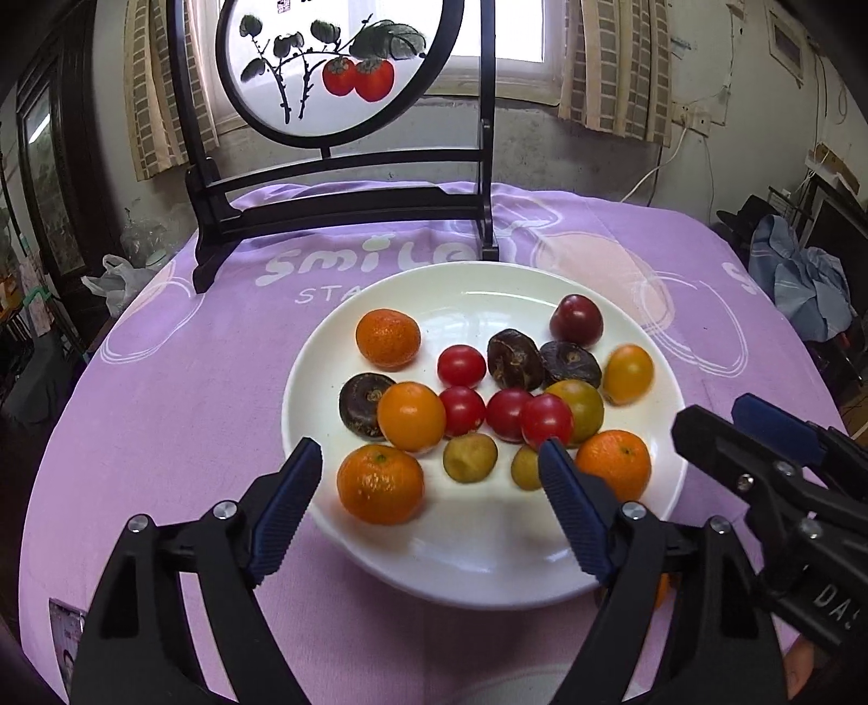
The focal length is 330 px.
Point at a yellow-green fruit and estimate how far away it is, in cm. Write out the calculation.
Position in the image: (470, 457)
Edge pixels: (443, 465), (498, 451)
Span in the image = √((498 - 443)² + (465 - 451)²) = 57 px
Real span ≈ 3.0 cm
Depth = focal length × real span / span in the image = 330 × 3.0 / 57 = 17.4 cm
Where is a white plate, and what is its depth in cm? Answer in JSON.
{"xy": [489, 564], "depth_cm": 14.1}
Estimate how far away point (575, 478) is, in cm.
8.7
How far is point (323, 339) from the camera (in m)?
0.222
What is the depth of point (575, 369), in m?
0.199
